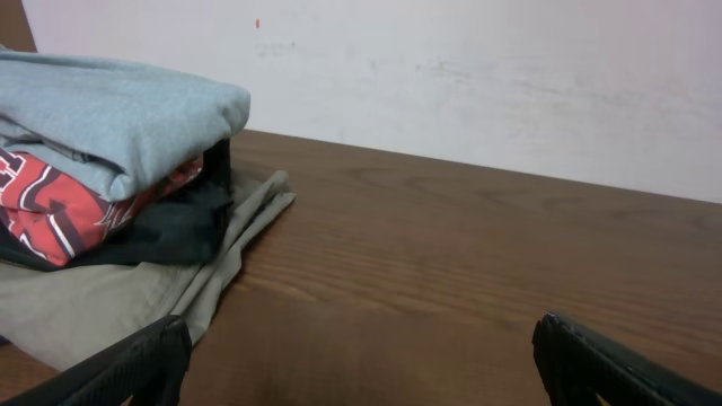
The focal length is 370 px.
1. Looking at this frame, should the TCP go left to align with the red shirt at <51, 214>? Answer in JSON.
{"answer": true}
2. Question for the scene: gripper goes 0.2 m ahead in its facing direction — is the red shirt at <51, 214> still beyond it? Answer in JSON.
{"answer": false}
